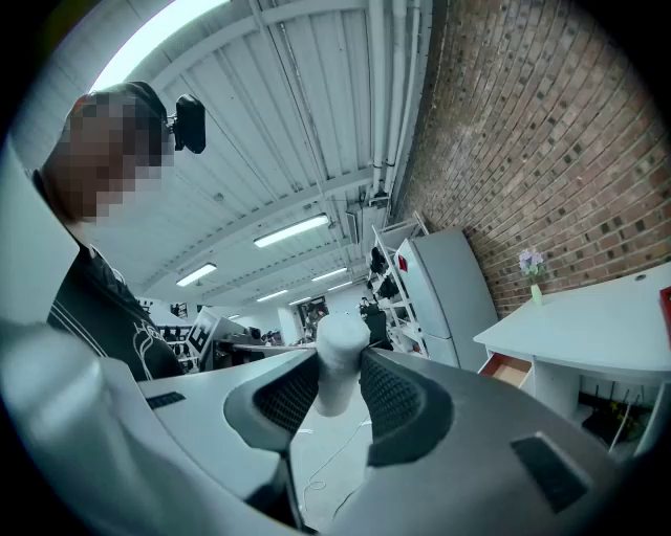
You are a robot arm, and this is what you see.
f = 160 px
What is the depth value of point 363,187?
(a) 18 ft
(b) 8 ft
(c) 37 ft
Answer:
(b)
What is the depth value of point 455,293?
(a) 4 ft
(b) 2 ft
Answer:
(a)
What is the depth value of point 353,238?
(a) 6 ft
(b) 12 ft
Answer:
(b)
What is the depth value of point 469,252?
(a) 8 ft
(b) 4 ft
Answer:
(b)
What is the depth value of point 327,245?
(a) 56 ft
(b) 28 ft
(c) 13 ft
Answer:
(c)
What is the depth value of point 420,292?
(a) 18 ft
(b) 9 ft
(c) 2 ft
(d) 4 ft
Answer:
(d)
the cylinder located at 341,356 further from lens than point 418,284
(a) No
(b) Yes
Answer:
(a)
I'm wondering how far point 455,293 is from the cylinder located at 341,356.
(a) 5 ft
(b) 3 ft
Answer:
(a)
